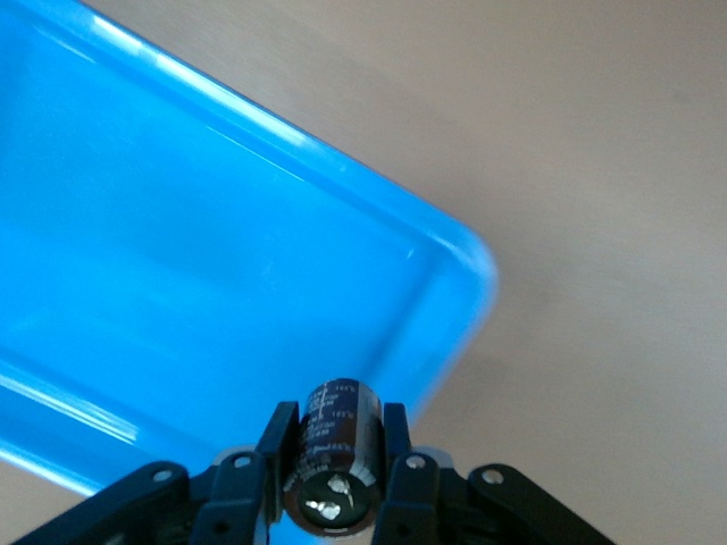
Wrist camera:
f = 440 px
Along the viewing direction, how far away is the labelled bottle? I don't see any labelled bottle in this image.
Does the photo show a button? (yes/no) no
